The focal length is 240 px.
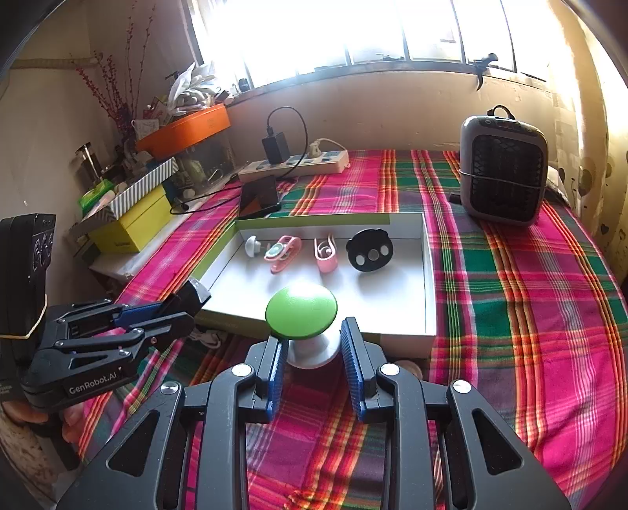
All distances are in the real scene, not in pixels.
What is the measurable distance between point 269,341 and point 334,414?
0.10 meters

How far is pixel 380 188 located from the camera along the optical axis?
0.37 m

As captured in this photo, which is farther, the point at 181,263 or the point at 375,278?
the point at 181,263

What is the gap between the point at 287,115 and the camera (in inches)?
21.80

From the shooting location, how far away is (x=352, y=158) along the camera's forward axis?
503mm

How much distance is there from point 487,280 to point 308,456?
21.8cm

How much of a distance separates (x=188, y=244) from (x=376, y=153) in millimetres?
435

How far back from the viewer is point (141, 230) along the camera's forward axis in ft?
1.41

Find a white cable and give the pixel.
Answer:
(208, 336)

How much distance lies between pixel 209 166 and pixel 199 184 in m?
0.06

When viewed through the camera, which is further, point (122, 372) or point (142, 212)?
point (142, 212)

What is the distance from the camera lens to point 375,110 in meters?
0.48

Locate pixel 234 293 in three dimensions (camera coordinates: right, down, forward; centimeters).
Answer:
(-8.8, 3.4, 26.0)

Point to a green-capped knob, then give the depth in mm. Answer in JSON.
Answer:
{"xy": [301, 312], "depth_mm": 104}

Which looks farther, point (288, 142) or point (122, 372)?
point (288, 142)

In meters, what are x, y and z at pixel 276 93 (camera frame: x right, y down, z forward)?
(-0.096, -0.450, 0.520)

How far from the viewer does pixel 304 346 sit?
0.11 meters

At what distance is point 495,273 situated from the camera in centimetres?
19.4

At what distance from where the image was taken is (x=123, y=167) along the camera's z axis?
70.7 centimetres
